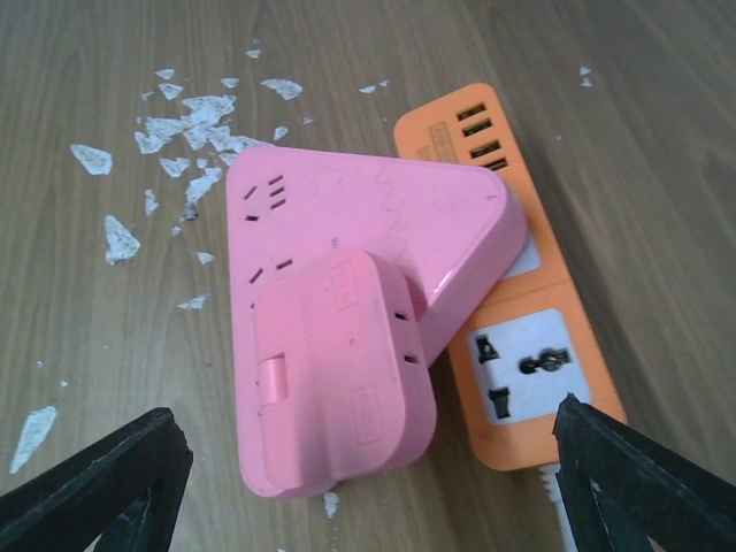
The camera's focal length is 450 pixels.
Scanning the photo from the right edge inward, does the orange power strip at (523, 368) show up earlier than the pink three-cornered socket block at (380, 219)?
yes

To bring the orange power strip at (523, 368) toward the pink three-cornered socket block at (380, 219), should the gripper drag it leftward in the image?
yes

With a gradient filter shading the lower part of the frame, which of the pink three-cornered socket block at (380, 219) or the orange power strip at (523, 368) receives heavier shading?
the orange power strip

